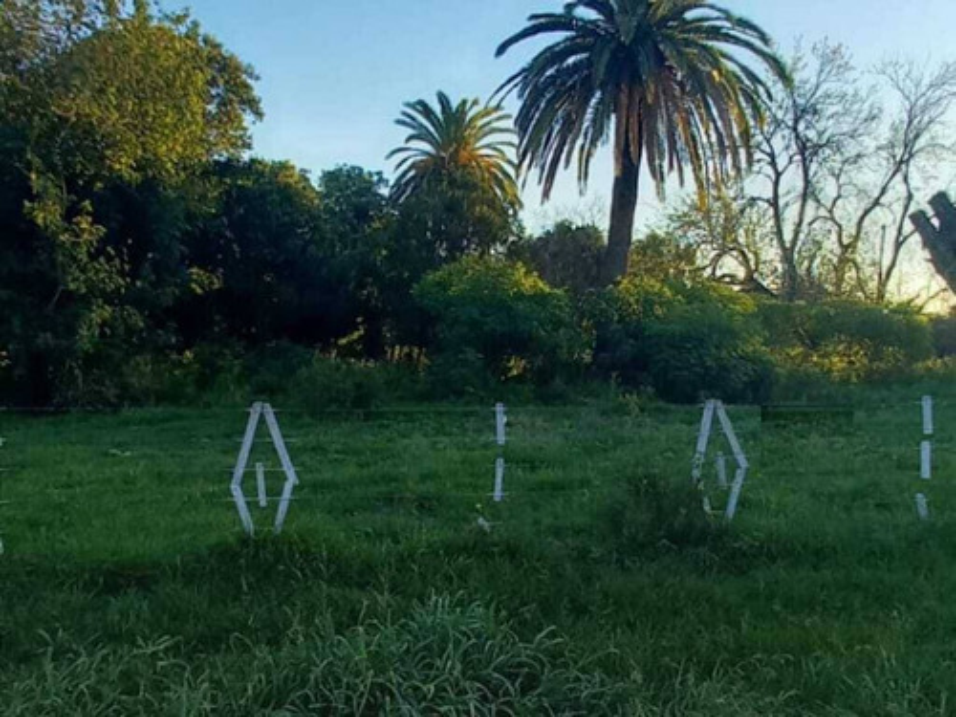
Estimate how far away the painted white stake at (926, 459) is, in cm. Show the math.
Edges: (925, 439), (925, 479)
Physical size ≈ 32.9 cm
Apparent size = 479 - 439 = 40 px
Focal length ≈ 880 px
Distance from the camera = focal length × physical size / apparent size = 880 × 32.9 / 40 = 723.8 cm
